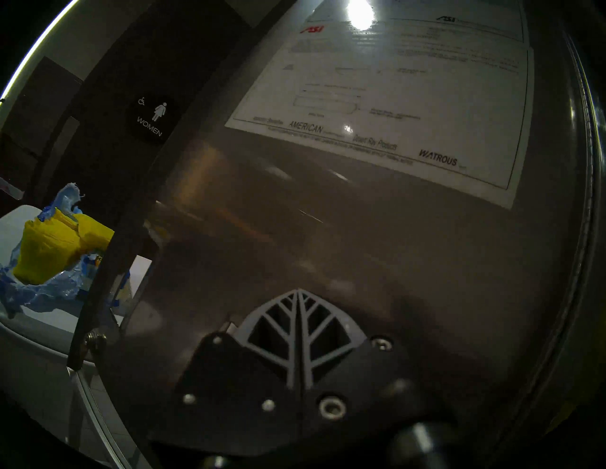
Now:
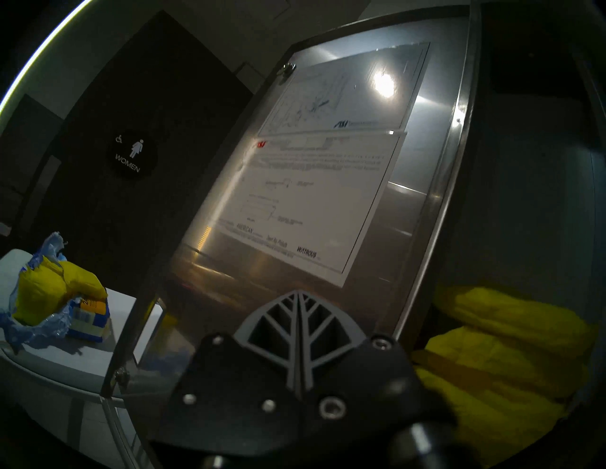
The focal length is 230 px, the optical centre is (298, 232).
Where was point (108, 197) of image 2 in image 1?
[129, 161]
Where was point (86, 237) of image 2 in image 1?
[106, 202]
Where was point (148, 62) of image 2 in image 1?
[173, 24]
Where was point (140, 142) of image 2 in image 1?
[163, 105]
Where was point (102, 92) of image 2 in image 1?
[124, 53]
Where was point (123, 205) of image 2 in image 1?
[144, 170]
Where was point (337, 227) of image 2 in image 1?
[484, 131]
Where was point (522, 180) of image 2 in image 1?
out of view
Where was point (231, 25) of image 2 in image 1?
out of view
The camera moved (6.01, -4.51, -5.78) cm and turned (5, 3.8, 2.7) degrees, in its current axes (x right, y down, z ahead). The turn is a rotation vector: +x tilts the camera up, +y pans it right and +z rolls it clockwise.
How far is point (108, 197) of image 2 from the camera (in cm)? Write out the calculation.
In image 1: (129, 161)
Lens distortion: too large to triangulate
Depth ≈ 121.4 cm
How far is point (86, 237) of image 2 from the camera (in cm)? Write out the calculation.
In image 1: (106, 202)
Lens distortion: too large to triangulate
Depth ≈ 116.9 cm
